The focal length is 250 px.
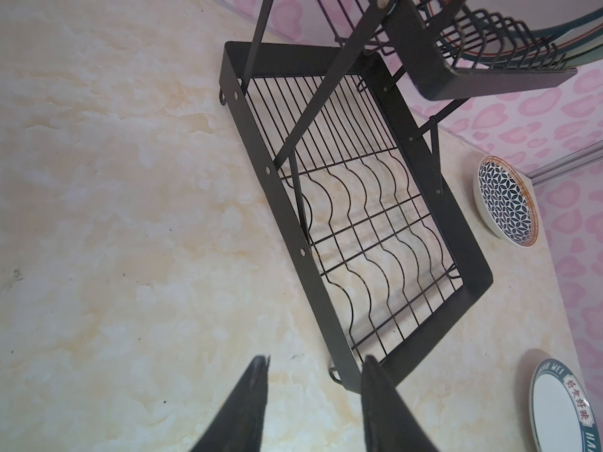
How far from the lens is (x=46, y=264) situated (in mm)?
236

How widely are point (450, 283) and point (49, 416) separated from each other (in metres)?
0.507

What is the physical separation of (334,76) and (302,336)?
25.8 cm

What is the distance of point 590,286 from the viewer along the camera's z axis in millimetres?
575

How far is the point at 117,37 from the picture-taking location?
327 mm

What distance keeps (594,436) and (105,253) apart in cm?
82.3

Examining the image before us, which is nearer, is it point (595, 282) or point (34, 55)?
point (34, 55)

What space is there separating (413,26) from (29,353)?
0.346m

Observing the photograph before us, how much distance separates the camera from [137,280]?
258 millimetres

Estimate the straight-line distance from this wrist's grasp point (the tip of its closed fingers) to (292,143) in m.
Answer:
0.190

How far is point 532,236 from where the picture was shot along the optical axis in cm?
53.4

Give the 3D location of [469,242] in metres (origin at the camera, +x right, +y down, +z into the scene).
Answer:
(0.270, 0.025, 0.392)

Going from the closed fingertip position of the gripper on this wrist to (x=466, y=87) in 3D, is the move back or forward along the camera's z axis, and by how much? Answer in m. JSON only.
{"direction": "forward", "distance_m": 0.040}

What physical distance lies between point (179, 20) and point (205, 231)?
0.300 metres

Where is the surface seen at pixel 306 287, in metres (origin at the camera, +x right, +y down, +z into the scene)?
(0.006, 0.066, 0.289)

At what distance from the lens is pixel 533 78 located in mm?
186

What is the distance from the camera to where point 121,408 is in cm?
22.6

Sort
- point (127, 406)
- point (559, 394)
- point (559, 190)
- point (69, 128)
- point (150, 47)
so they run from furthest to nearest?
point (559, 190) → point (559, 394) → point (150, 47) → point (69, 128) → point (127, 406)

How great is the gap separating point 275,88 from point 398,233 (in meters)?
0.290

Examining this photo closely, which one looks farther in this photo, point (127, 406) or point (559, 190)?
point (559, 190)

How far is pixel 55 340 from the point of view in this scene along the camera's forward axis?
0.733 feet

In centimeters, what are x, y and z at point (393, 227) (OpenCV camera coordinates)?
(14.9, 0.2, 40.2)

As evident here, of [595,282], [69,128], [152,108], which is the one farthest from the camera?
[595,282]

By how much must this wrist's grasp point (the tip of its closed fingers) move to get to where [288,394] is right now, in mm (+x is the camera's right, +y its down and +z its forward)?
(-18, 124, 184)

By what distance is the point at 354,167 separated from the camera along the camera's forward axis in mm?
409

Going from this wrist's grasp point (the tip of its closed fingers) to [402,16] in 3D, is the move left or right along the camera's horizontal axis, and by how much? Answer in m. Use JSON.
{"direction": "right", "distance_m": 0.046}

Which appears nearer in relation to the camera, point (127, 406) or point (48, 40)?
point (127, 406)
